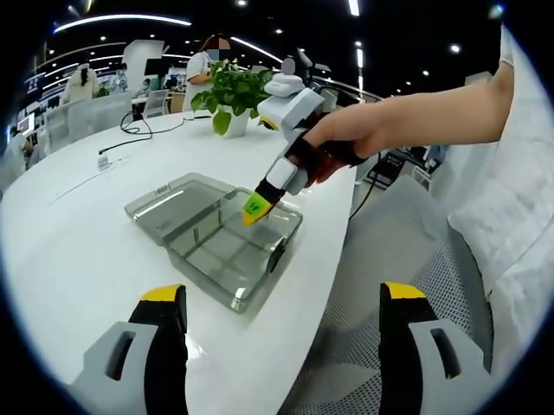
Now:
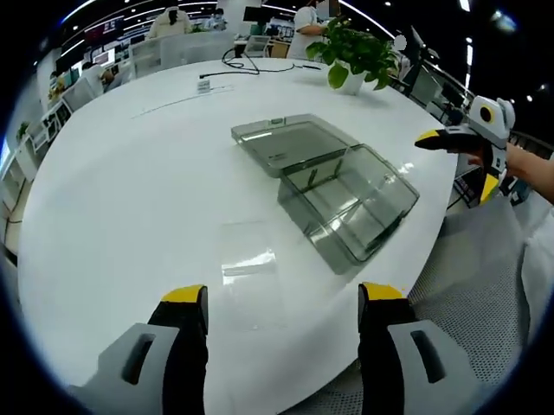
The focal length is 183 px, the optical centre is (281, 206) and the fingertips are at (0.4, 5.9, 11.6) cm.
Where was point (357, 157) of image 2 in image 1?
[238, 202]
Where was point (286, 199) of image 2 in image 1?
[177, 264]
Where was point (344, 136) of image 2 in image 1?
[222, 185]
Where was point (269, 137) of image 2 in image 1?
[157, 207]
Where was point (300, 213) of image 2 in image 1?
[190, 274]
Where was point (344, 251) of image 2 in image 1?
[229, 296]
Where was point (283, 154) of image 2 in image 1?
[168, 221]
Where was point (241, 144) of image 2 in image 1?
[135, 221]
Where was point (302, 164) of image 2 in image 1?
[181, 228]
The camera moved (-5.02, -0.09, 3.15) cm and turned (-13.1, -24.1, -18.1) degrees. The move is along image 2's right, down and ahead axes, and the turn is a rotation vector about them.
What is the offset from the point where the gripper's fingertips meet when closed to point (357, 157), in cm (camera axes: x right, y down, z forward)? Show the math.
In image 1: (238, 202)
Lens distortion: too large to triangulate
Depth by eye ≈ 26.0 cm
Right of the camera ≈ 11.9 cm
Down from the camera ≈ -7.6 cm
From the fingertips = (right, down, depth) - fingertips = (11.9, -7.6, 26.0) - (0.4, 5.9, 11.6) = (11.5, -13.5, 14.4) cm
If I closed now, would that point be between the fingertips? no
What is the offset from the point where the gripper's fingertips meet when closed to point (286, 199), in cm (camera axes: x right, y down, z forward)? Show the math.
In image 1: (177, 264)
Lens distortion: too large to triangulate
Depth by eye ≈ 19.0 cm
Right of the camera = (x - centre x) · depth / focal length = (286 - 281) · 19.0 / 183 = 0.5 cm
Down from the camera = (y - centre y) · depth / focal length = (199 - 206) · 19.0 / 183 = -0.7 cm
From the fingertips = (right, down, depth) - fingertips = (0.5, -0.7, 19.0) - (0.4, 5.9, 11.6) = (0.1, -6.6, 7.4) cm
If I closed now, would that point be between the fingertips? no
